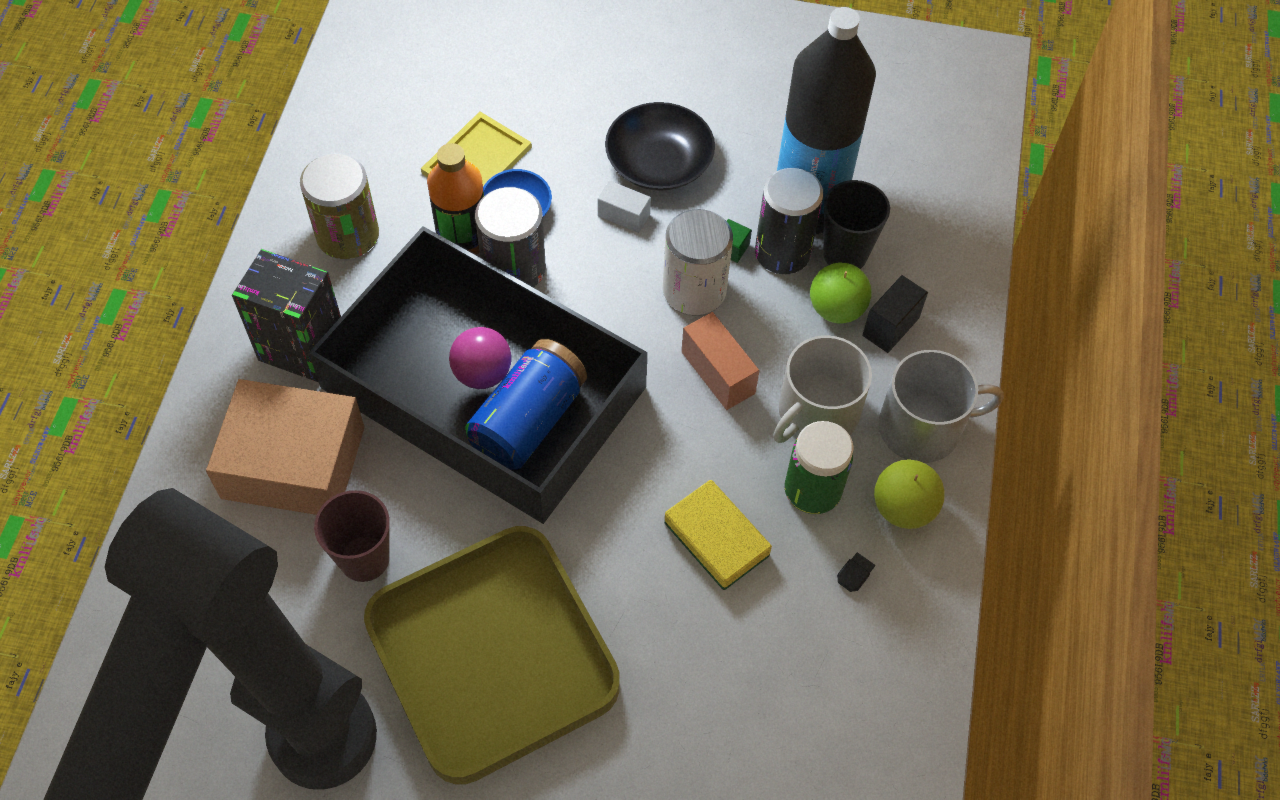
From where this photo was taken, how far away is the box at (285, 446)?
Answer:
1.50 metres.
Depth estimate for the mug at (934, 399), please.
Answer:
1.61 metres.
How far from the camera would you say the surface at (1020, 281) is?
Answer:
2.16 metres.
How far from the camera would you say the ball at (480, 358) is?
Answer:
1.53 metres.
Is the gap between the camera and the can at (340, 205) smaller than 4 metres? (yes/no)
Answer:
Yes.
which one closer to camera, the surface at (1012, 375) or the surface at (802, 696)?
Answer:
The surface at (802, 696).
Let me know the depth of the surface at (355, 441).
Answer:
1.56 metres.
